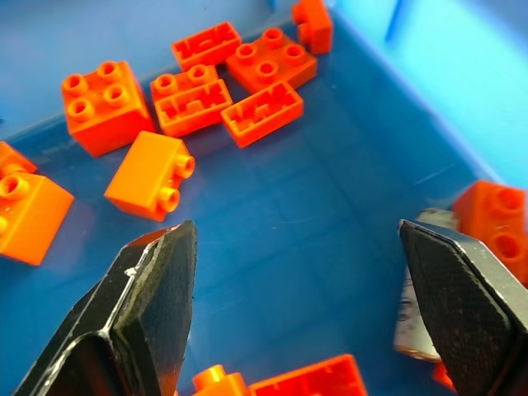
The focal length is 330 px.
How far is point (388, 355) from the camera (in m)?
0.106
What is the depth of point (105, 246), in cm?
13.5
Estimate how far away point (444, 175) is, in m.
0.130
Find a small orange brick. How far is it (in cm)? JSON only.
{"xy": [143, 186], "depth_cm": 12.6}
